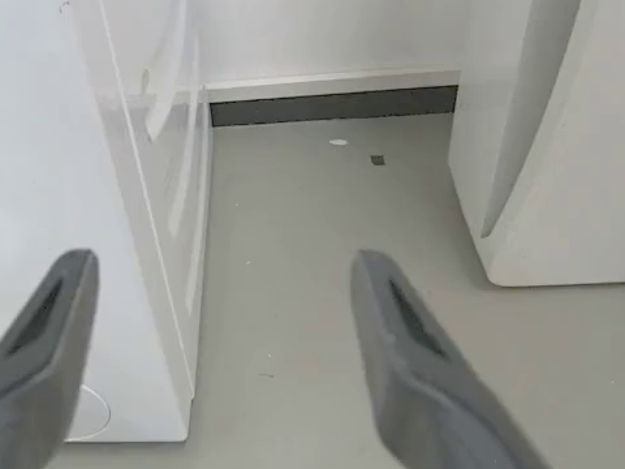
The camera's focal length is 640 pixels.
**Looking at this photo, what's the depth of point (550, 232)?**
I'd estimate 627 mm.

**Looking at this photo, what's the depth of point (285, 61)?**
I'd estimate 872 mm.

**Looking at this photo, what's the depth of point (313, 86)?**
I'd estimate 898 mm.

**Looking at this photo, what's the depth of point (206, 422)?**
I'd estimate 589 mm.

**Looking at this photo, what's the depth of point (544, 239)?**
I'd estimate 633 mm.

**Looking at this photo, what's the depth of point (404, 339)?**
I'd estimate 95 mm.

